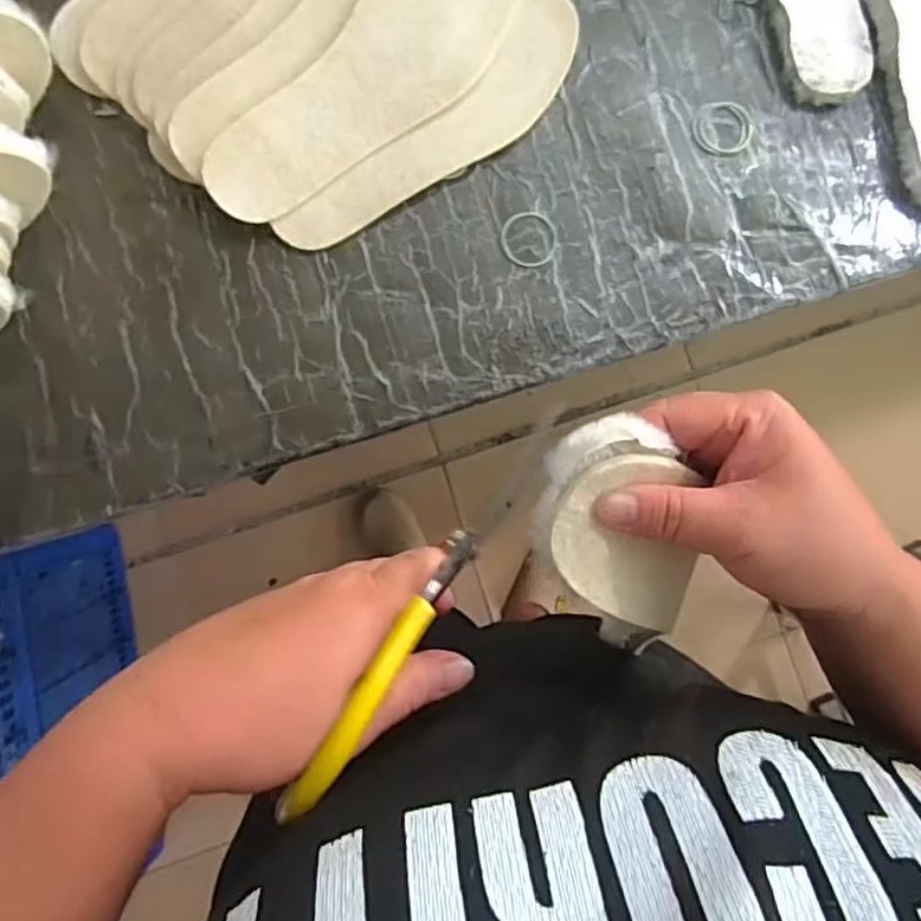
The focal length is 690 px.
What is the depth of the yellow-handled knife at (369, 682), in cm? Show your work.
Opposite edges: (476, 534), (286, 822)
Real size parallel to the image plane ≈ 12.8 cm
Size in pixels = √((476 - 286)² + (822 - 534)²) = 345 px
Distance = focal length × real size / size in pixels = 690 × 12.8 / 345 = 25.6 cm
